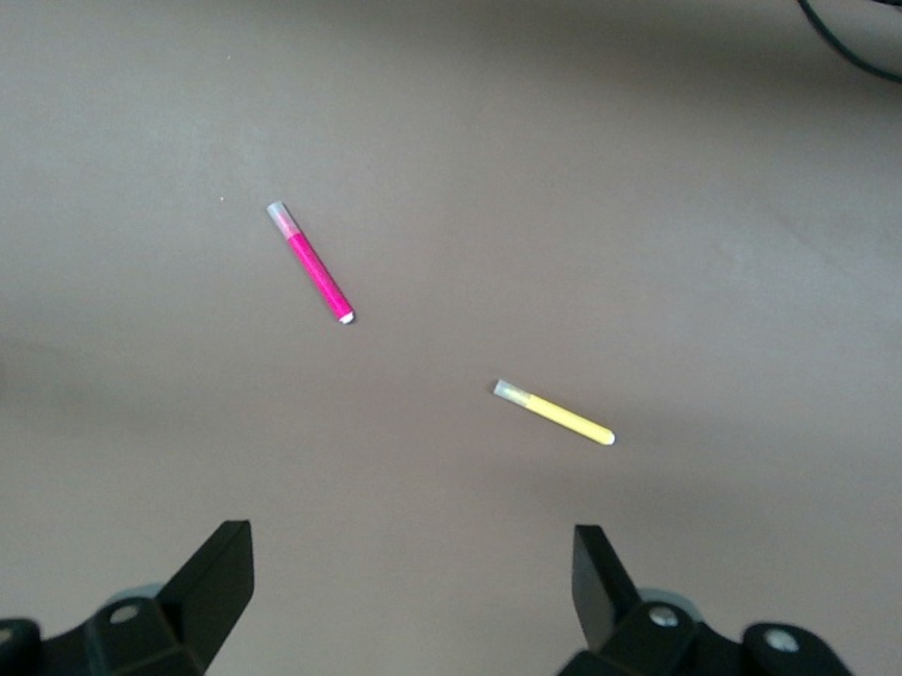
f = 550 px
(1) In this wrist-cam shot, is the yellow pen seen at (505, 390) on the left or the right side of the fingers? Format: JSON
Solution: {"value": "right"}
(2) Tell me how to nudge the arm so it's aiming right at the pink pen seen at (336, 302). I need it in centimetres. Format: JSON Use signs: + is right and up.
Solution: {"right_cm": -10.1, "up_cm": 5.4}
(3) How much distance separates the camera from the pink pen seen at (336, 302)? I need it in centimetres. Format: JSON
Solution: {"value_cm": 53.2}
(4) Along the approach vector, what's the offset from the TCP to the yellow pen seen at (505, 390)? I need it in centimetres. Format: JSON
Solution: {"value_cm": 38.8}
